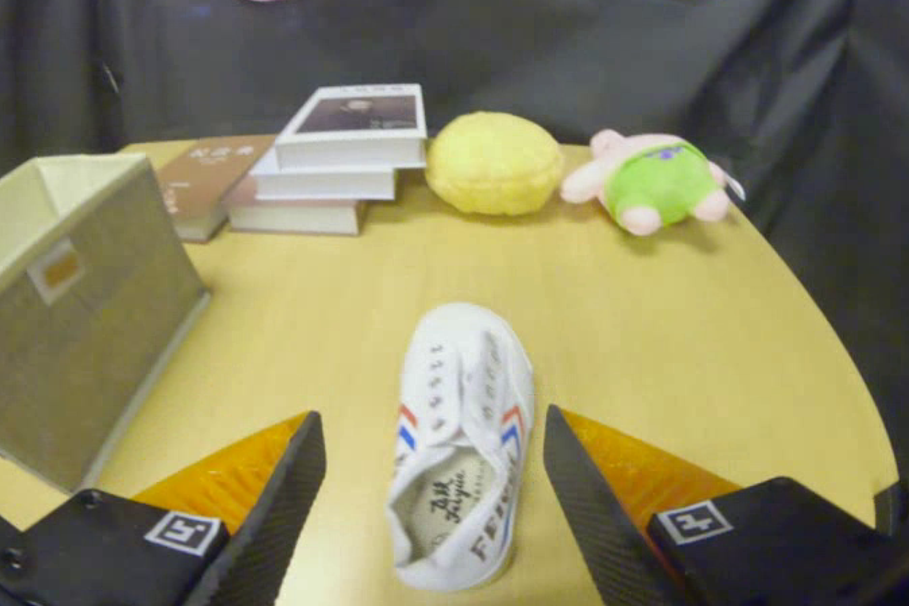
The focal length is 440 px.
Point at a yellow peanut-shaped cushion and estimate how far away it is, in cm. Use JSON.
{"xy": [495, 157], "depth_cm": 48.2}
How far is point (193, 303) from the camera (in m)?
0.38
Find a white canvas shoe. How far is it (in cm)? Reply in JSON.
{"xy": [464, 424], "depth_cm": 23.0}
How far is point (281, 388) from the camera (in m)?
0.32
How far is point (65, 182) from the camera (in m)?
0.32
